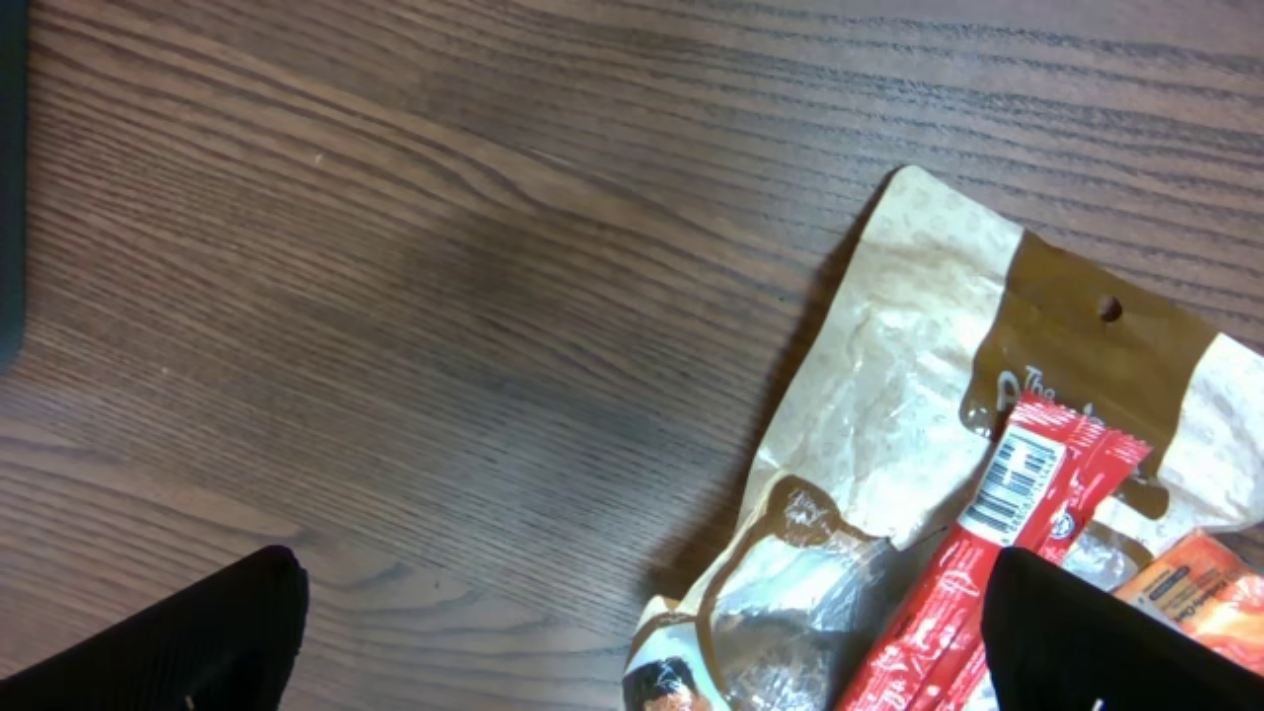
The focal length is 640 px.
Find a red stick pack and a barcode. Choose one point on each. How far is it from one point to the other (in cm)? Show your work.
Red stick pack: pixel (1063, 461), depth ≈ 17.2 cm
Barcode: pixel (1024, 463), depth ≈ 17.3 cm
Offset in the image plane ≈ 1.0 cm
Depth offset = 17.3 - 17.2 = 0.1 cm
Distance = sqrt(offset in the image plane^2 + depth offset^2) = sqrt(1.0^2 + 0.1^2) = 1.0 cm
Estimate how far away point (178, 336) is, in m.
0.230
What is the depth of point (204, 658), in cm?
7.2
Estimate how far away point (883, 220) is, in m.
0.194
